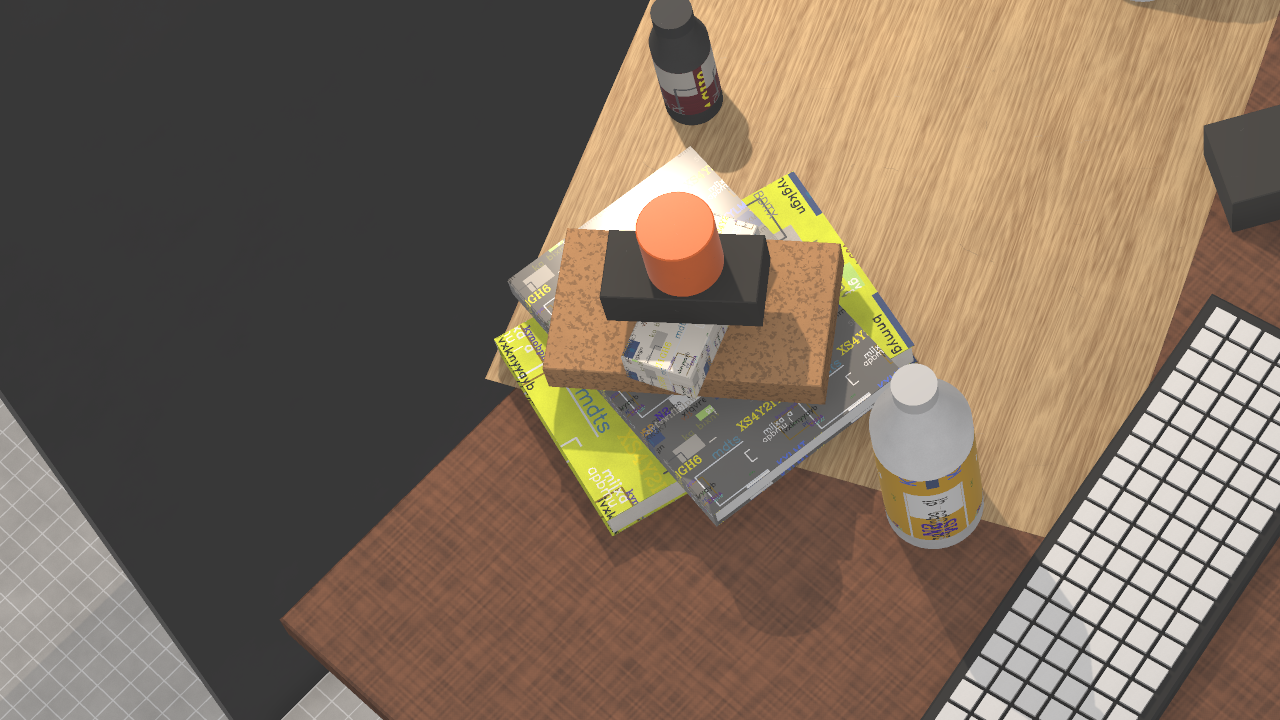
What's the camera depth reading for the box at pixel [705, 307]? [m]
=> Measured from the camera, the box at pixel [705, 307] is 2.25 m away.
Can you estimate how far the cylinder at pixel [680, 244] is from the bottle at pixel [684, 63]? [m]
=> The 3D distance between the bottle at pixel [684, 63] and the cylinder at pixel [680, 244] comes to 0.24 m.
In this picture, how far from the camera is the bottle at pixel [684, 63]? [m]
=> As far as I can tell, the bottle at pixel [684, 63] is 2.40 m from the camera.
Between the cylinder at pixel [680, 244] and the spot at [291, 103], which is further from where the shot was taken?
=> Comparing the cylinder at pixel [680, 244] and the spot at [291, 103], the more distant object is the spot at [291, 103].
What's the z-distance of the spot at [1251, 206] from the camera? [m]
=> The range from the camera to the spot at [1251, 206] is 2.34 m.
